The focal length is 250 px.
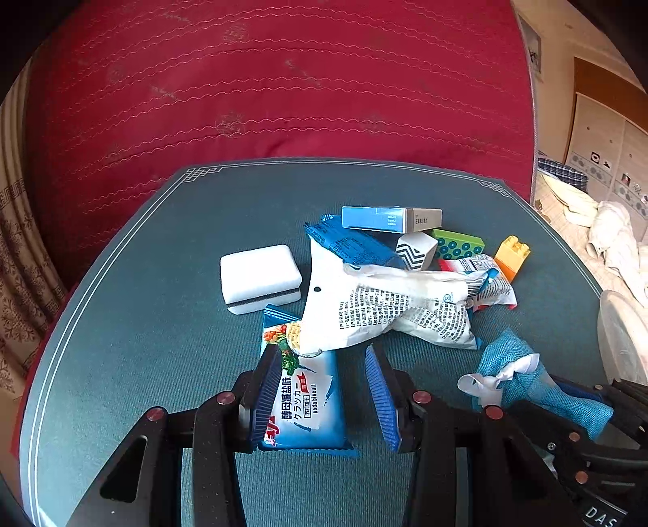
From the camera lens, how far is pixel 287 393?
12.7 centimetres

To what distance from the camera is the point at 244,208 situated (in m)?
0.309

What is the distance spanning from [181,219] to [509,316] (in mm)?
405

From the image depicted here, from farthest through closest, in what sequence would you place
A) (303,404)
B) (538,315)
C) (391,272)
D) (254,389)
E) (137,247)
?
1. (137,247)
2. (538,315)
3. (391,272)
4. (303,404)
5. (254,389)

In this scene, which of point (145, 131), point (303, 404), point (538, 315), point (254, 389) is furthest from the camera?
point (145, 131)

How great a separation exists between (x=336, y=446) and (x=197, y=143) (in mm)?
581

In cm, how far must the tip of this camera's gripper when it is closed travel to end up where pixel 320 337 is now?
1.5

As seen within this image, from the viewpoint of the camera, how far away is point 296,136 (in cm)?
47.2

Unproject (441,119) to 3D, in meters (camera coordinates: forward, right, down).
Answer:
(0.473, 0.289, -0.417)

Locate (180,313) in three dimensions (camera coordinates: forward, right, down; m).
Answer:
(0.188, -0.123, 0.022)

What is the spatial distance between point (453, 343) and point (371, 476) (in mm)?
102

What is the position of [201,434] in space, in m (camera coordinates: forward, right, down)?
(0.056, -0.035, 0.041)

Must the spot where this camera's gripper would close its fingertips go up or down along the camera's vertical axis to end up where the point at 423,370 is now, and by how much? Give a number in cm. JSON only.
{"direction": "down", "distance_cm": 2.3}

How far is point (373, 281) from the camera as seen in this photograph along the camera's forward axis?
6.29 inches

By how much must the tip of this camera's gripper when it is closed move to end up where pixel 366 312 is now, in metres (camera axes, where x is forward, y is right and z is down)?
(0.019, 0.025, -0.020)

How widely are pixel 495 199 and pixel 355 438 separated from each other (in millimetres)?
499

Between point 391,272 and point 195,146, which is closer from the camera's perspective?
point 391,272

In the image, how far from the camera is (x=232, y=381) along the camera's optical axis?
0.494ft

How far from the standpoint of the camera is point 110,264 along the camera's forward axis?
228mm

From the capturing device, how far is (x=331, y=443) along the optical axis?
0.351ft

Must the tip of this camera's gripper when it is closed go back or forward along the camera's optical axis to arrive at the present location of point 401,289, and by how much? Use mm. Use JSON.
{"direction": "forward", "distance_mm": 26}

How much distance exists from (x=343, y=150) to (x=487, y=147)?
428 millimetres

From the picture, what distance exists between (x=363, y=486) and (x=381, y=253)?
0.586ft

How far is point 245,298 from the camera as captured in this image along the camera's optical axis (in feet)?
0.581

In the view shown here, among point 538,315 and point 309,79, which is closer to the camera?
point 538,315

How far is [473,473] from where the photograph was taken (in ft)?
0.163

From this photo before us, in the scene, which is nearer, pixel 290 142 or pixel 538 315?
pixel 538 315
